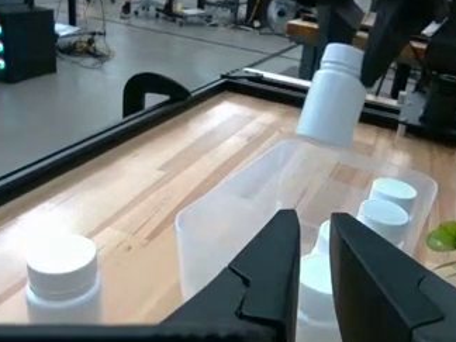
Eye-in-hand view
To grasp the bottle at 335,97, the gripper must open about four centimetres.
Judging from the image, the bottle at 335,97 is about seven centimetres long.
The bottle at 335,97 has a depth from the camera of thirty-one centimetres.
